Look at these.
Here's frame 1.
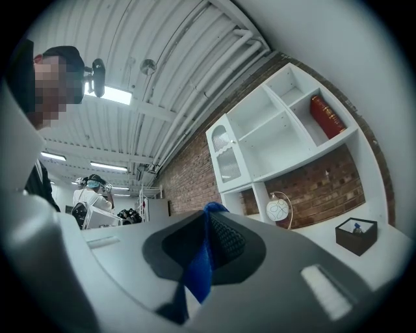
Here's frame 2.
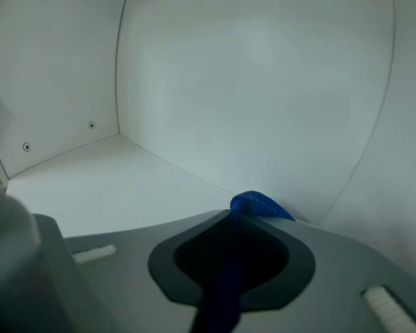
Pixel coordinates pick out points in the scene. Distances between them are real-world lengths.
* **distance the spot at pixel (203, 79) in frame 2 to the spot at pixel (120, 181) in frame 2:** 16 cm
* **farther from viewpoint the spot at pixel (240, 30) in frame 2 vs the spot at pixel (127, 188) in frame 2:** the spot at pixel (127, 188) in frame 2
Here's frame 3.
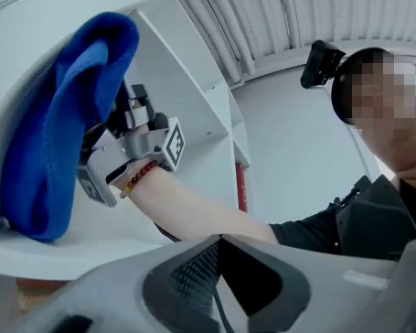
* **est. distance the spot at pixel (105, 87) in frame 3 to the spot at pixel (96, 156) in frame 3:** 7 cm
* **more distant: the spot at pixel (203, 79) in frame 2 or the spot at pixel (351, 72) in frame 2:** the spot at pixel (203, 79) in frame 2
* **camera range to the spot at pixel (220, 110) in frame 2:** 12 cm
